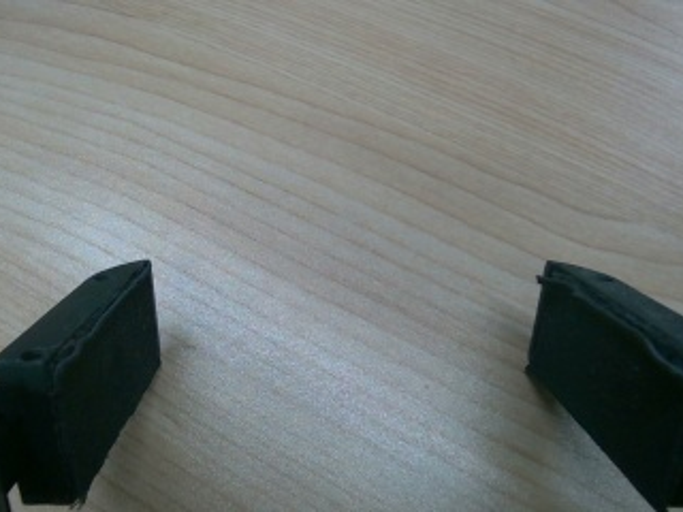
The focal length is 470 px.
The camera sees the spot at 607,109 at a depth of 144 millimeters.
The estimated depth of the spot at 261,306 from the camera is 108 millimeters.
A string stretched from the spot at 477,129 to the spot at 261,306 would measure 81 millimeters.
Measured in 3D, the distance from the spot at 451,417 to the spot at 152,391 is 64 millimeters.
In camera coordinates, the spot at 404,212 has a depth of 123 millimeters.
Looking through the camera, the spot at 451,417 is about 100 millimeters away.
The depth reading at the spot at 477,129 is 138 millimeters.
